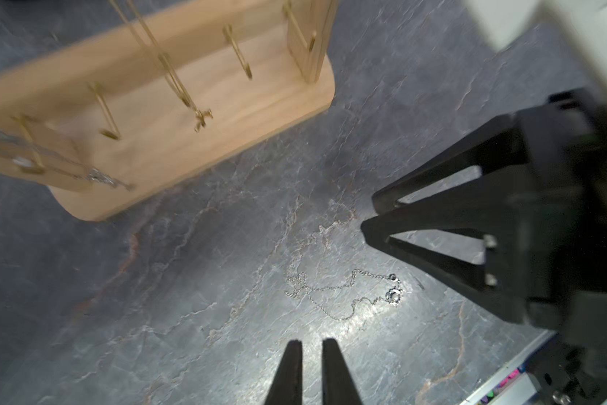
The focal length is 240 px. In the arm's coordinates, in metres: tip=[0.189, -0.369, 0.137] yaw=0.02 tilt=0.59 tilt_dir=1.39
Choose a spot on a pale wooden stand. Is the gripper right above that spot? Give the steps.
Pale wooden stand: at (159, 152)
Where the gripper would land: (287, 291)
Gap right in the picture ≈ -0.110 m
Gap up in the picture ≈ 0.112 m
Picture right, in the arm's axes = (cos(yaw), sin(yaw)) = (cos(0.02), sin(0.02)) = (1.000, 0.020)
Picture up, in the arm's axes = (-sin(yaw), cos(yaw)) = (-0.020, 1.000)
Move = gap right × picture right + gap up × picture up = -0.110 × (1.000, 0.020) + 0.112 × (-0.020, 1.000) = (-0.112, 0.110) m
Goal = tip + move = (0.189, -0.369) + (-0.112, 0.110) = (0.077, -0.259) m
Distance to move = √((-0.112)² + 0.110²) = 0.157 m
Lined up (within 0.02 m)? 0.157 ≥ 0.02, so no
